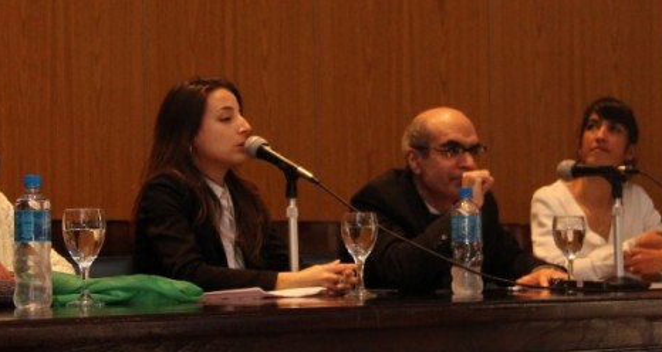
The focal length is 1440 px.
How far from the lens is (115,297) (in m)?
2.56

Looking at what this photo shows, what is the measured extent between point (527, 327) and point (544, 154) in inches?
138

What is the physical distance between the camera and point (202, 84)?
3917 millimetres

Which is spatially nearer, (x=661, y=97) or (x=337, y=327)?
(x=337, y=327)

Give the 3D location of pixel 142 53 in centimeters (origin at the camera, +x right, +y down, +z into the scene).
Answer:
(-73, -47, 555)

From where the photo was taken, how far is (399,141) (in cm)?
587

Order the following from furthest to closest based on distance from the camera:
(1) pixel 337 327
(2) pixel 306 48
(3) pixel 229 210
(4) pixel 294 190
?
(2) pixel 306 48, (3) pixel 229 210, (4) pixel 294 190, (1) pixel 337 327

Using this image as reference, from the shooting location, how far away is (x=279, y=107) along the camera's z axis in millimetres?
5724

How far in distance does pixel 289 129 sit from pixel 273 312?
3.52 meters

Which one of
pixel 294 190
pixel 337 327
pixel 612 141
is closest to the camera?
pixel 337 327

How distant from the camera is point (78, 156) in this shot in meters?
5.44

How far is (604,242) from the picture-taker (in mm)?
4546

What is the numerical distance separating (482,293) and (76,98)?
9.21 feet

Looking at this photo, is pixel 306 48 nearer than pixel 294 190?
No

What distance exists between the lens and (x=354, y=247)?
300 cm

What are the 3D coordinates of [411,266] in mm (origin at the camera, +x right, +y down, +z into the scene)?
(196, 220, 3540)

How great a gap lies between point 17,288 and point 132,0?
10.7 feet

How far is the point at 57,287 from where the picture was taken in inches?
102

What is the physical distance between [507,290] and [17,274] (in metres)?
1.18

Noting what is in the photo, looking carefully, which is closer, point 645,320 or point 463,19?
point 645,320

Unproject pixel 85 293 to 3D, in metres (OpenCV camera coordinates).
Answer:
(-0.44, 0.21, 2.56)

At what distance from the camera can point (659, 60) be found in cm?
601

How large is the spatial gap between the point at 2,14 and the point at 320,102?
4.27ft
